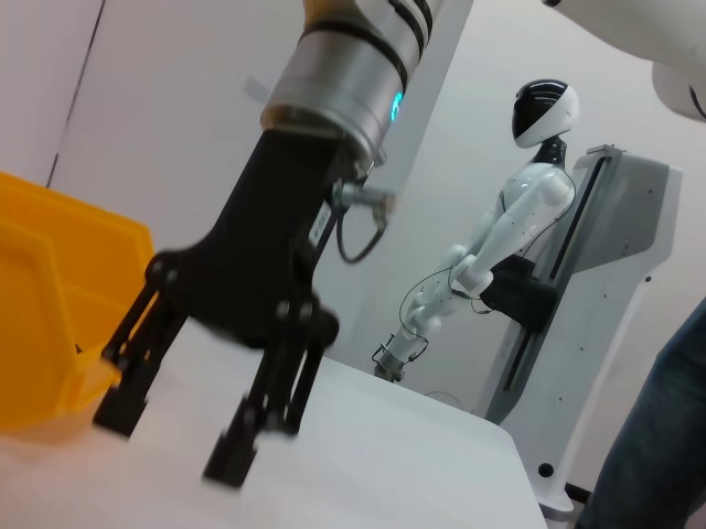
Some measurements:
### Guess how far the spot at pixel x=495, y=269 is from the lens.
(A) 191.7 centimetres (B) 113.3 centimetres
(A) 191.7 centimetres

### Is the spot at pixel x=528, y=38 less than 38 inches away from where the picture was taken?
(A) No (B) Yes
(A) No

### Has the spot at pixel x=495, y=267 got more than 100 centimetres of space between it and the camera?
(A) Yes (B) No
(A) Yes

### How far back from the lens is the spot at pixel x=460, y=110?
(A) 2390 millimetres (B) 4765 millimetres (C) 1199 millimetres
(A) 2390 millimetres

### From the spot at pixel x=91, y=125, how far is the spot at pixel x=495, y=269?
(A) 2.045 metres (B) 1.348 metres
(B) 1.348 metres

